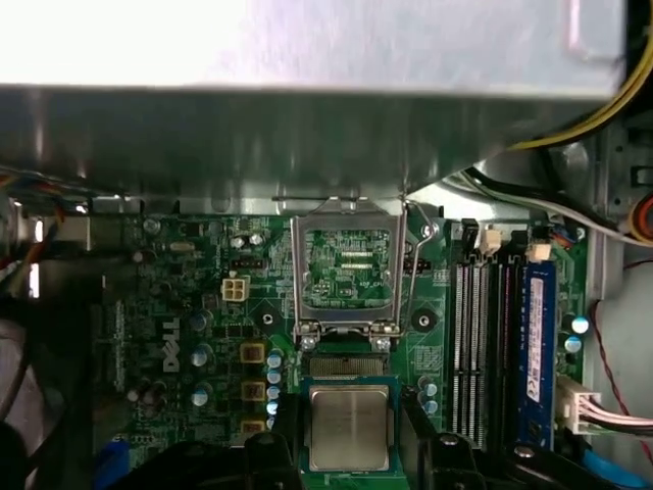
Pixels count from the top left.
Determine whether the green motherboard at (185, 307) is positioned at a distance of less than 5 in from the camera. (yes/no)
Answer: No.
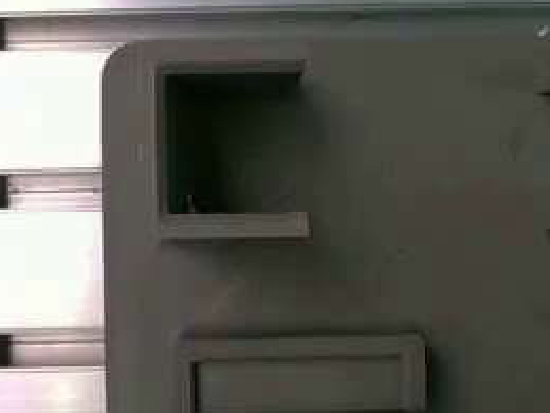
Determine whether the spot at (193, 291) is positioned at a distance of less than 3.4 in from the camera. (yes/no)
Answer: No.
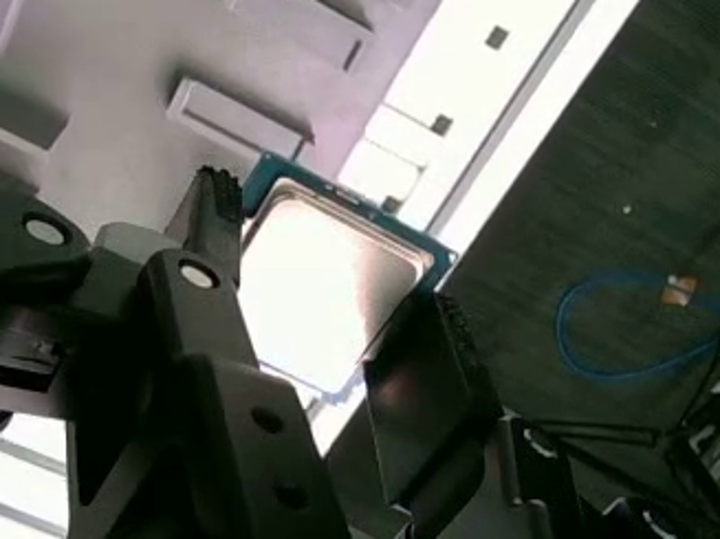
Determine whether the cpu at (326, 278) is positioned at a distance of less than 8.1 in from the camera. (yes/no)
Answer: Yes.
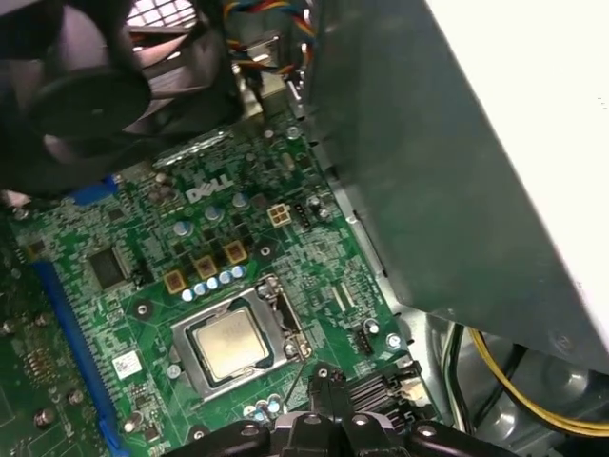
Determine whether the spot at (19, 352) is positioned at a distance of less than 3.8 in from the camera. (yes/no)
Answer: No.
